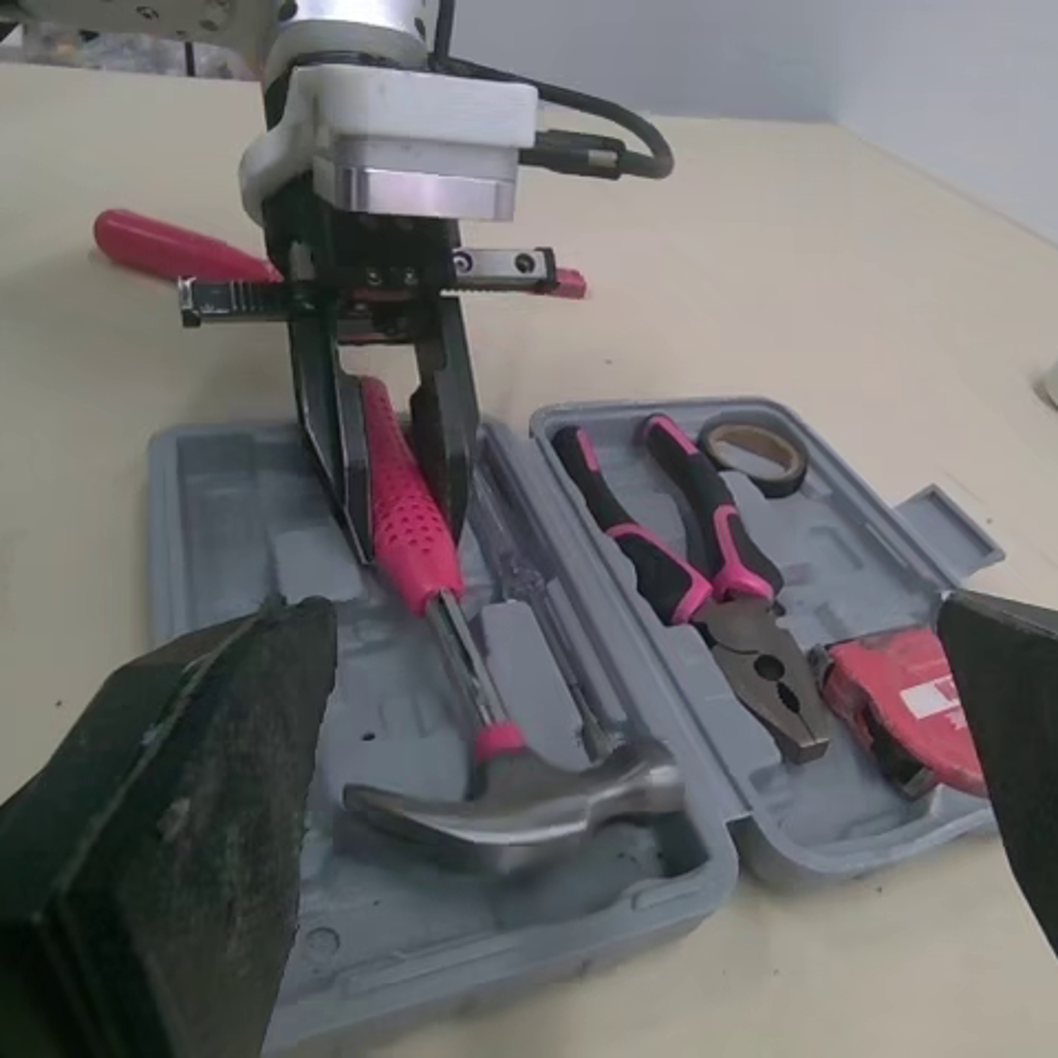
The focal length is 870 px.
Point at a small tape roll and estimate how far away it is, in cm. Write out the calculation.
Pixel: (779, 450)
Opposite edges: (711, 425), (801, 480)
Size in pixels = √((801 − 711)² + (480 − 425)²) = 105 px
Physical size ≈ 4.3 cm
Distance = focal length × physical size / size in pixels = 870 × 4.3 / 105 = 35.6 cm
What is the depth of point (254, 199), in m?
0.243
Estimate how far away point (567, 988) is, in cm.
18.5
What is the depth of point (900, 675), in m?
0.249
